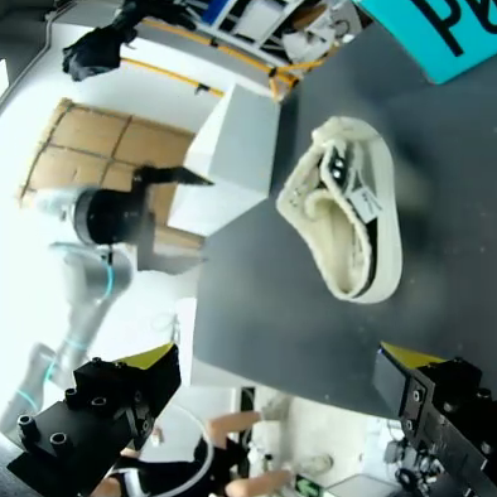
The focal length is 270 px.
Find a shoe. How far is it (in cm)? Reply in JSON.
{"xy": [352, 196], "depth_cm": 25.5}
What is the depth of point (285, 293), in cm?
43.1
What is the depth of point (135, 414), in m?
0.067
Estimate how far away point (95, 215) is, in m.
0.245
